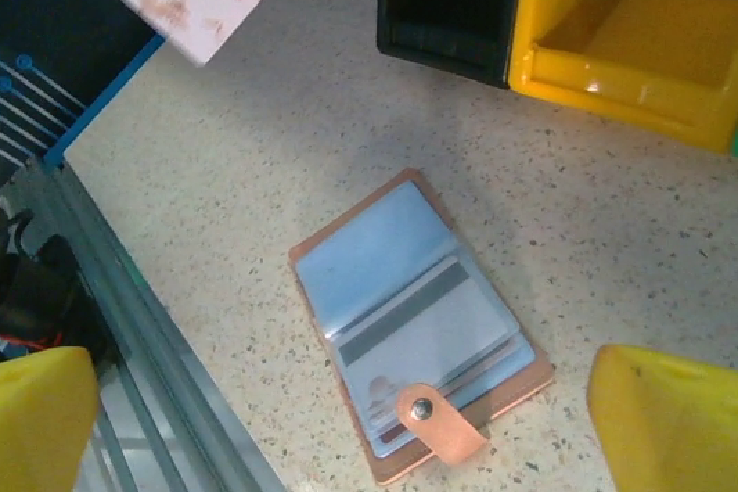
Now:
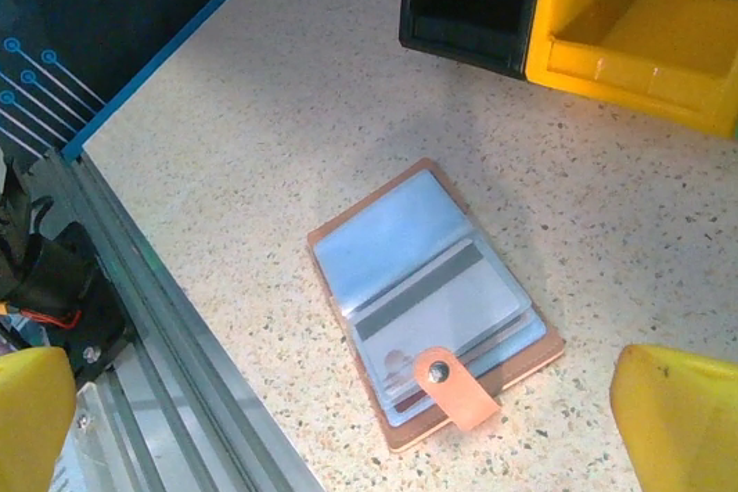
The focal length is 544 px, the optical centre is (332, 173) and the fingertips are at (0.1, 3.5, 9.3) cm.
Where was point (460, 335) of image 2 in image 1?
[447, 360]
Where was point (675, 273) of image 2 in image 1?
[668, 293]
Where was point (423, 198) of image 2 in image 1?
[406, 212]
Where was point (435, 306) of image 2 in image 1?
[420, 329]
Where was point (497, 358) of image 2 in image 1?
[485, 385]
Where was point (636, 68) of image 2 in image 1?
[624, 78]
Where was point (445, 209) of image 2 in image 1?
[429, 224]
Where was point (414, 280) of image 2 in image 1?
[398, 301]
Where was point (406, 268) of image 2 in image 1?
[390, 287]
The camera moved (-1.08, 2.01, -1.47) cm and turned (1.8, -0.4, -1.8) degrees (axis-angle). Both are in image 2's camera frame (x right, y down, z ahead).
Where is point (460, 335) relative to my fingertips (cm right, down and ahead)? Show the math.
In image 1: (447, 360)
Lens distortion: small
Without the rotation = (447, 360) rotated by (-1.8, 0.4, 1.8) degrees = (446, 383)
Disparity in y = 383 - 335 = 48 px
Pixels from centre = 383 - 173 = 210 px
Depth = (focal length × move down - pixels from centre × move ahead) / disparity = (544 × 2.01 - 210 × (-1.47)) / 48 = (1093.44 - (-308.7)) / 48 = 1402.14 / 48 = 29.2 cm
Right of the camera = (x - centre x) × depth / focal length = (460 - 332) × 29.2 / 544 = 6.9 cm
Down from the camera = (y - centre y) × depth / focal length = (335 - 173) × 29.2 / 544 = 8.7 cm
From the fingertips = (right, down, depth) - fingertips = (6.9, 8.7, 29.2) - (0.1, 3.5, 9.3) = (6.8, 5.2, 19.9) cm
Between the fingers? no
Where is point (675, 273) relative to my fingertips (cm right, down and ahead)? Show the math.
In image 1: (668, 293)
Lens distortion: small
Without the rotation = (668, 293) rotated by (-1.8, 0.4, 1.8) degrees = (672, 322)
Disparity in y = 322 - 273 = 49 px
Pixels from centre = 322 - 173 = 149 px
Depth = (focal length × move down - pixels from centre × move ahead) / disparity = (544 × 2.01 - 149 × (-1.47)) / 49 = (1093.44 - (-219.03)) / 49 = 1312.47 / 49 = 26.8 cm
Right of the camera ≈ 17.1 cm
Down from the camera ≈ 5.0 cm
From the fingertips = (right, down, depth) - fingertips = (17.1, 5.0, 26.8) - (0.1, 3.5, 9.3) = (17.0, 1.5, 17.5) cm
Between the fingers? no
